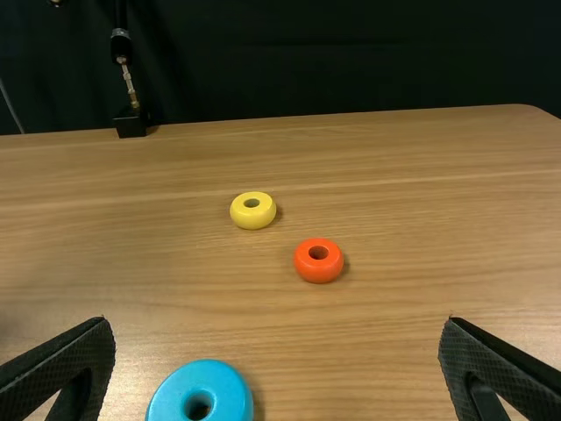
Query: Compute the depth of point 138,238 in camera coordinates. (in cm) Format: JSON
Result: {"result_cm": 35.6}
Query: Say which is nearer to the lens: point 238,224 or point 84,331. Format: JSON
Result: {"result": "point 84,331"}
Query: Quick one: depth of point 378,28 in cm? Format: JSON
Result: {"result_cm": 62.0}
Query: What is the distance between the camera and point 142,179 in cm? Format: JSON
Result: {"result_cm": 45.3}
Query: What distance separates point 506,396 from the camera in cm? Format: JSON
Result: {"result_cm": 6.8}
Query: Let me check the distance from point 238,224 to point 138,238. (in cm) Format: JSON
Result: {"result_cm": 10.7}
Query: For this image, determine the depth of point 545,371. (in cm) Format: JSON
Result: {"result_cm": 6.2}
